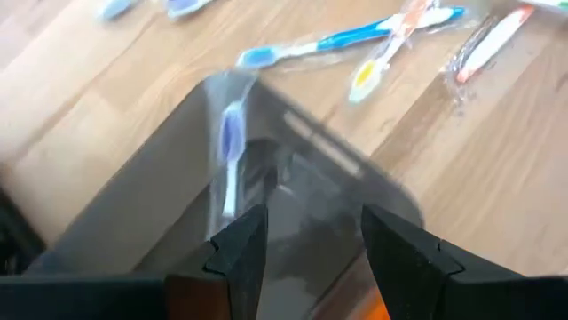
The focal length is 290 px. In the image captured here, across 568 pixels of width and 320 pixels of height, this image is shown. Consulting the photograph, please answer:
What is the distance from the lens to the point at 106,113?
0.26 m

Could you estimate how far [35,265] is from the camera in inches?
8.65

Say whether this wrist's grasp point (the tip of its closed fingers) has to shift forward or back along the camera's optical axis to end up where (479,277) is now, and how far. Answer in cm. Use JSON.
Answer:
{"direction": "back", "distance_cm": 5.4}

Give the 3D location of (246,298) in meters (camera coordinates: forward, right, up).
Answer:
(0.074, -0.010, -0.035)

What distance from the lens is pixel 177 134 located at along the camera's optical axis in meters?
0.25

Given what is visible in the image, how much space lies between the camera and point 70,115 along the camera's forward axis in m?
0.27

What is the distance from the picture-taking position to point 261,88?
0.24m

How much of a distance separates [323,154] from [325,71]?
0.07 meters

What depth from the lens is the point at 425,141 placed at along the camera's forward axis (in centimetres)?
21.2

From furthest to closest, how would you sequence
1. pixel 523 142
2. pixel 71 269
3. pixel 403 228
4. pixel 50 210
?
pixel 50 210 → pixel 71 269 → pixel 523 142 → pixel 403 228

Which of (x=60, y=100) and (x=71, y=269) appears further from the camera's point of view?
(x=60, y=100)

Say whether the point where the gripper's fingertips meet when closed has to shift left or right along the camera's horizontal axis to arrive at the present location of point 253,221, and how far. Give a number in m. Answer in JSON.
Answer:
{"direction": "left", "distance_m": 0.020}

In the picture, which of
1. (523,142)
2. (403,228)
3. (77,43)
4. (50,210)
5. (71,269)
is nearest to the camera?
(403,228)

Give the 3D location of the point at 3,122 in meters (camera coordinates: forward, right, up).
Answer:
(0.281, -0.279, 0.040)

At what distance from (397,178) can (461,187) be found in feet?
0.14

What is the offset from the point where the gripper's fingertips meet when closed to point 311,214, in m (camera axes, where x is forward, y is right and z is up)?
(0.105, 0.009, -0.019)

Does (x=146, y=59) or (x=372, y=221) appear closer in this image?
(x=372, y=221)

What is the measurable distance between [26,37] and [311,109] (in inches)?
12.42

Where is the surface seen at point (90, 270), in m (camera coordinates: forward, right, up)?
(0.228, -0.158, -0.086)

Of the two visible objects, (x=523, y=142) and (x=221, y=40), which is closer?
(x=523, y=142)

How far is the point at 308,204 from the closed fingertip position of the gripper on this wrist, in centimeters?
10.8

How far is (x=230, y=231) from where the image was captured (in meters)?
0.08

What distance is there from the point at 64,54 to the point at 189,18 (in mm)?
136

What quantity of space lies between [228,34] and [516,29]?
231 mm

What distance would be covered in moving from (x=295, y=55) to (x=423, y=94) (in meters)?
0.11

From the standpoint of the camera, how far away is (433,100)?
0.22 m

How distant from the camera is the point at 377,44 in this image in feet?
0.76
